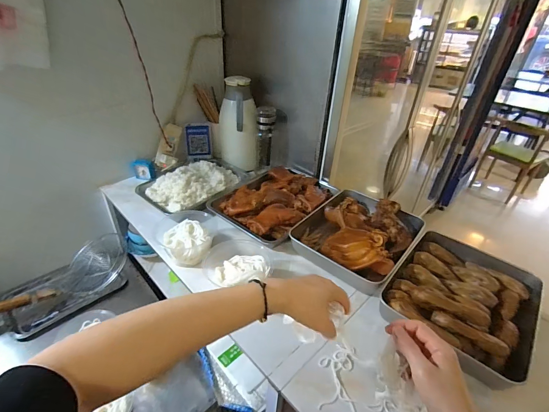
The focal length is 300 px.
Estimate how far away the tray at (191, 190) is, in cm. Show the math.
Edge pixels: (136, 192), (247, 175)
True size ≈ 35.0 cm
Size in the image = √((247 − 136)² + (192 − 175)²) = 112 px
Distance = focal length × true size ÷ size in the image = 300 × 35.0 ÷ 112 = 93.8 cm
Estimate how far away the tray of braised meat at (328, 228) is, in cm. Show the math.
Edge pixels: (296, 224), (388, 279)
True size ≈ 27.5 cm
Size in the image = √((388 − 296)² + (279 − 224)²) = 107 px
Distance = focal length × true size ÷ size in the image = 300 × 27.5 ÷ 107 = 77.1 cm
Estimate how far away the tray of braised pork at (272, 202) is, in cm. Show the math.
Edge pixels: (207, 207), (336, 191)
True size ≈ 38.7 cm
Size in the image = √((336 − 207)² + (207 − 191)²) = 130 px
Distance = focal length × true size ÷ size in the image = 300 × 38.7 ÷ 130 = 89.3 cm
